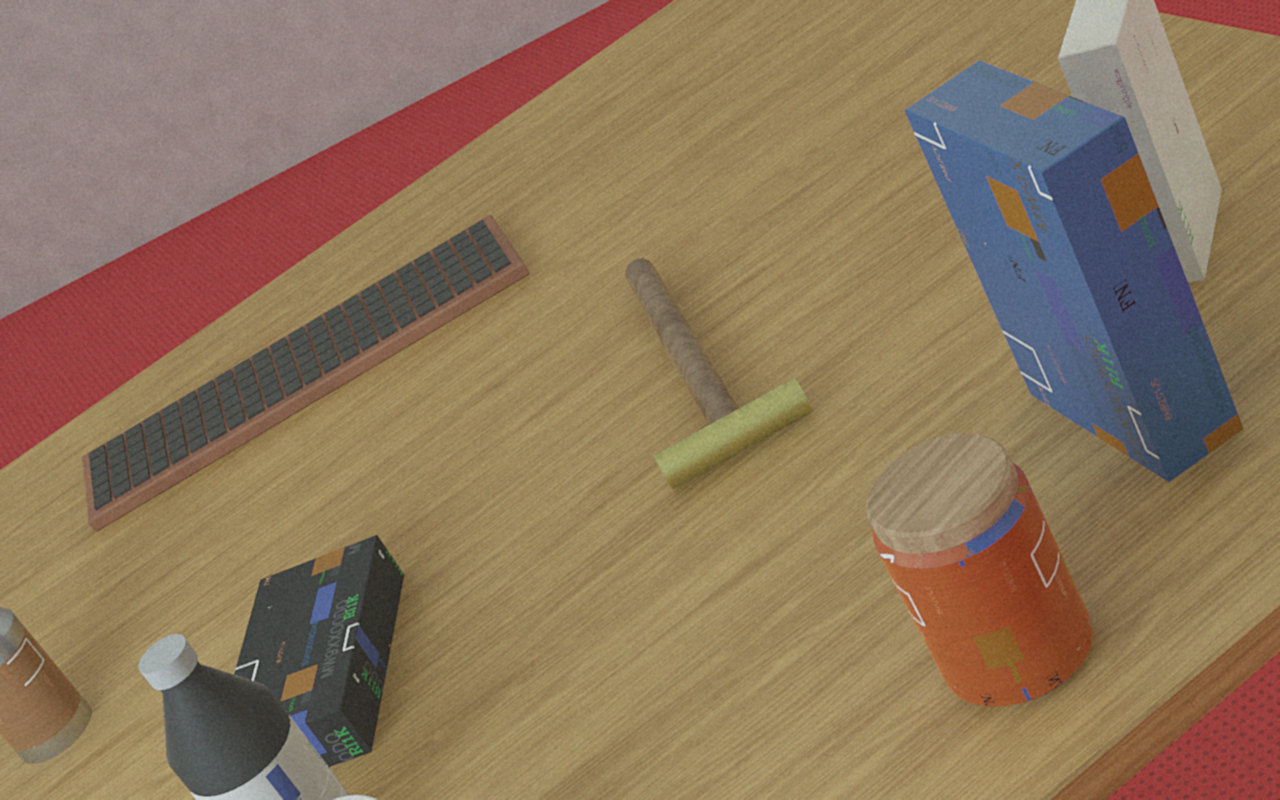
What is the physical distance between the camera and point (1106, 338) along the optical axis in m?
1.12

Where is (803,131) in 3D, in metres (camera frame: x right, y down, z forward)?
(0.140, -0.230, 1.745)

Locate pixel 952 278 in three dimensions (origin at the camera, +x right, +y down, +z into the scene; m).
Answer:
(0.223, -0.087, 1.451)

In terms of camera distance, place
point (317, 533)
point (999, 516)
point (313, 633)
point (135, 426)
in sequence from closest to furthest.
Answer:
point (999, 516) → point (313, 633) → point (317, 533) → point (135, 426)

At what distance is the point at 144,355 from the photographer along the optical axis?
441.6cm

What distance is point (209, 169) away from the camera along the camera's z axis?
4.91m

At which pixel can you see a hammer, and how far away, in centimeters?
[707,389], 143.2 centimeters

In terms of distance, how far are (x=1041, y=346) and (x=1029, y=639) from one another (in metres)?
0.23

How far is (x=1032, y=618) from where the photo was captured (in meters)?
1.05

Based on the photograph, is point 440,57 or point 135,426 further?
point 440,57

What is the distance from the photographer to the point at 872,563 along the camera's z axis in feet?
4.06

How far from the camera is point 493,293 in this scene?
5.777 ft

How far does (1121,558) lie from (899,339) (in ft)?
1.05

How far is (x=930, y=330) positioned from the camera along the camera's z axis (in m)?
1.41

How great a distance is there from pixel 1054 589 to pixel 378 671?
505mm

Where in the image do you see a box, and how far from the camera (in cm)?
[1157,111], 127.8 cm

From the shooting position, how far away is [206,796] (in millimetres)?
1144

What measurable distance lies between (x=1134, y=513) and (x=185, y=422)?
0.94m
